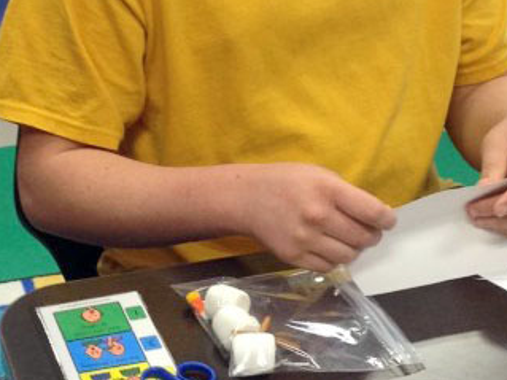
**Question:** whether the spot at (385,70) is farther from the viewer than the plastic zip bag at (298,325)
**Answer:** yes

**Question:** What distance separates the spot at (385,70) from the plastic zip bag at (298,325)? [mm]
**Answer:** Just about 355 millimeters.

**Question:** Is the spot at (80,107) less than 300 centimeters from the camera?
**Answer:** yes

